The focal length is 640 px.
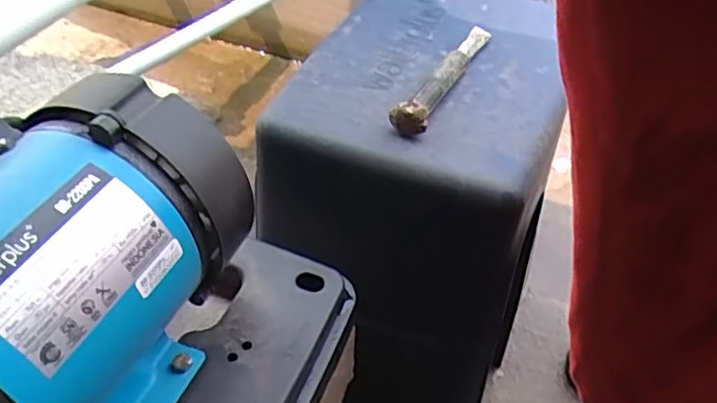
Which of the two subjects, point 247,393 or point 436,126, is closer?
point 247,393

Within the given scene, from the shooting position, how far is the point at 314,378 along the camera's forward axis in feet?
1.17

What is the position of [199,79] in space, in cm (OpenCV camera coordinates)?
(-26.1, -20.1, 105.1)

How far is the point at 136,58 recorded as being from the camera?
68.1 centimetres

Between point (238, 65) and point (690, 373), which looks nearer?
point (690, 373)

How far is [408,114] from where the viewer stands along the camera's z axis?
0.41 metres

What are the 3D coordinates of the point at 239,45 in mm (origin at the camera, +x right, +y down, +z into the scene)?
(-203, -266, 1088)

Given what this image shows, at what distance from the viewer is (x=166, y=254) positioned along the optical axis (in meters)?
0.29

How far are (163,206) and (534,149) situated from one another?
23.7cm

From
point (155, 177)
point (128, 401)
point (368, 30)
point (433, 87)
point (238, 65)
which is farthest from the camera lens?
point (238, 65)

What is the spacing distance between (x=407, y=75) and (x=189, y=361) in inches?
9.88

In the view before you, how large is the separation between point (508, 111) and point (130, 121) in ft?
0.84

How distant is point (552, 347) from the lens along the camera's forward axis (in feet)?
2.08

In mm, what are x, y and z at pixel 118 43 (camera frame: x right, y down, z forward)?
(-405, -266, 1077)

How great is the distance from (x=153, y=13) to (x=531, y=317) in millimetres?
793

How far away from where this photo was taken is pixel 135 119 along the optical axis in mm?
290

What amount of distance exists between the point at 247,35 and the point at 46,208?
84.0 centimetres

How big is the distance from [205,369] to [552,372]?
387 mm

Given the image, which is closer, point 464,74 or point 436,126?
point 436,126

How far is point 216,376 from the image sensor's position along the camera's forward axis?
341mm

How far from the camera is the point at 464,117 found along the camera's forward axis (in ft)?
1.42

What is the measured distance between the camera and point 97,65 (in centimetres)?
98.8

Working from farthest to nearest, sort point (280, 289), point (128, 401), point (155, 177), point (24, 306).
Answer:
point (280, 289)
point (128, 401)
point (155, 177)
point (24, 306)
